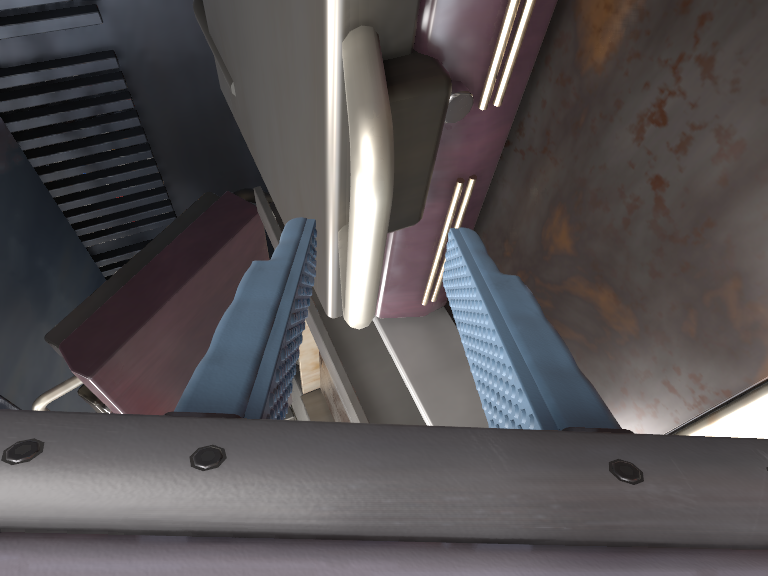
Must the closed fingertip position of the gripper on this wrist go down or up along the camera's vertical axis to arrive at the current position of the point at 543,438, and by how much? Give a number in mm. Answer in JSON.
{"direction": "down", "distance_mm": 38}

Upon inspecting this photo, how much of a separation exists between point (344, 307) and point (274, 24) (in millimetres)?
180

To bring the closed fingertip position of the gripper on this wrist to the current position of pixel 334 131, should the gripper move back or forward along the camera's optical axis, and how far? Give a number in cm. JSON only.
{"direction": "forward", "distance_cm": 8.4}

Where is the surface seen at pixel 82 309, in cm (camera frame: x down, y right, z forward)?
(3.2, -45.4, 78.1)

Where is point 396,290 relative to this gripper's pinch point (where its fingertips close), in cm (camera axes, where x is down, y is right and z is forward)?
(1.7, 1.2, 26.1)

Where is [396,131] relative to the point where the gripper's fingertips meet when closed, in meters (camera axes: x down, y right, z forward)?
(-0.069, 0.008, 0.069)

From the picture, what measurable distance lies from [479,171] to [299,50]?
0.142m

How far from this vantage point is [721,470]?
7.6 cm

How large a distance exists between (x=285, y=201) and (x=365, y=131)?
278 millimetres

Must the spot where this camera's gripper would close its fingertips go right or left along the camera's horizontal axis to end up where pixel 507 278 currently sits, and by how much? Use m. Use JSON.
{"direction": "right", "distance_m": 0.040}

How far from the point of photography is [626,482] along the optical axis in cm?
7.2

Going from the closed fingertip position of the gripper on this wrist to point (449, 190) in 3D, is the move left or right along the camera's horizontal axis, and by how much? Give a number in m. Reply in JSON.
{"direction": "right", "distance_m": 0.047}

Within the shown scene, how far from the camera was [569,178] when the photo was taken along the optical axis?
31.7 centimetres

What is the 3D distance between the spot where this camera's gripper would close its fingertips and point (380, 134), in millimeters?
48

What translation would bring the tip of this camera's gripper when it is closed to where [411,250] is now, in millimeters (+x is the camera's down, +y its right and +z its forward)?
(-16, 23, 212)

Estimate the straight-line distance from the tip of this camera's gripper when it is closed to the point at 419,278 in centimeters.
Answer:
25.0

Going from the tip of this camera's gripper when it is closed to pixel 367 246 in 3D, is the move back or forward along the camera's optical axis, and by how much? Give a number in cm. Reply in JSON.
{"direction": "forward", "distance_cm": 3.7}

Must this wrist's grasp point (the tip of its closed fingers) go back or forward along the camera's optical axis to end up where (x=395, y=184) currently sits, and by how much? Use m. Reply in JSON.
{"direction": "forward", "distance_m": 0.105}

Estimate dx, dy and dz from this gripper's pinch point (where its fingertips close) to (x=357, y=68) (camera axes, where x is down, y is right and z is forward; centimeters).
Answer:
(-8.2, -1.1, 2.1)

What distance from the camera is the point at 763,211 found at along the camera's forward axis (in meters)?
0.217
